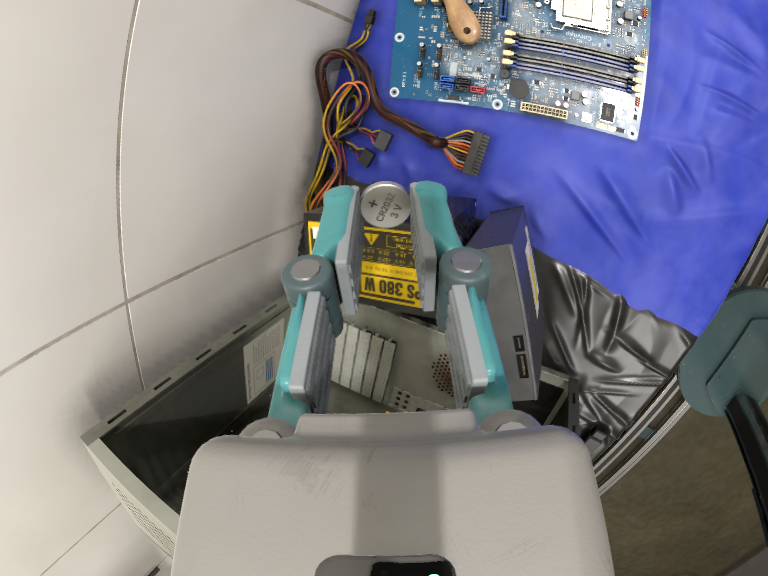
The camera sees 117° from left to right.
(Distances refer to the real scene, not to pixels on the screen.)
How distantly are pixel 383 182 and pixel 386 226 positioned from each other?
19mm

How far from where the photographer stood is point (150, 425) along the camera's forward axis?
326 millimetres

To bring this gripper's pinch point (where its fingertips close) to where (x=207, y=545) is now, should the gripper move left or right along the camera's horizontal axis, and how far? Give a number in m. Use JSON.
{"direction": "left", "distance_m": 0.027}

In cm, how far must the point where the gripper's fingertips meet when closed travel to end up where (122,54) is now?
23.6

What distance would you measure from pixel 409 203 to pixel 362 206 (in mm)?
18

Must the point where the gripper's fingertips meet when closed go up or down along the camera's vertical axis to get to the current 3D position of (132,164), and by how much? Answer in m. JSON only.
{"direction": "up", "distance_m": 0.077}

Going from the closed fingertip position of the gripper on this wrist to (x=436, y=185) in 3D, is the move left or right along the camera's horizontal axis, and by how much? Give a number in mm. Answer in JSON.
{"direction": "right", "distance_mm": 18}

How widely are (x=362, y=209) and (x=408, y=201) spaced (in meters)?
0.018

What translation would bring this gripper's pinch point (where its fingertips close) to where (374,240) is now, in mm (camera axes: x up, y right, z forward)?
(22, -9, 198)

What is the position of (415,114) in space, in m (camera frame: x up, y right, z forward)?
(0.208, 0.038, 0.416)

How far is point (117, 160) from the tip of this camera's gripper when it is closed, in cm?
23.5

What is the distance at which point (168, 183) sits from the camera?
0.282m

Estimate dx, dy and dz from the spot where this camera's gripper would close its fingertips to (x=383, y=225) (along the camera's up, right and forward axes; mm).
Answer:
(4, -1, 11)

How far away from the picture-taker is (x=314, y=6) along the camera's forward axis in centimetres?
32.3

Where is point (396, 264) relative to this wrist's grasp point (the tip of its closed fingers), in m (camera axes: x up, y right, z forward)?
(0.001, 0.010, 0.198)

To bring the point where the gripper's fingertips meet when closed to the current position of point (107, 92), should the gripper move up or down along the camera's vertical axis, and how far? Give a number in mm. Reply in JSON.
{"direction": "up", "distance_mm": 116}

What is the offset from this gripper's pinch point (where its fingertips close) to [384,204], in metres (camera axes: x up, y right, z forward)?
(0.011, -0.001, 0.004)

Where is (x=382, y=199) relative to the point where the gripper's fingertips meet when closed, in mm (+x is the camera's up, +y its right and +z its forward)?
(13, -2, 2)

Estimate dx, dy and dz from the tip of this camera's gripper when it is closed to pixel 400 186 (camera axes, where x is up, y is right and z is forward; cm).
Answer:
(1.7, 0.5, 0.0)

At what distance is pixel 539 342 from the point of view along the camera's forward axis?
14.13 inches
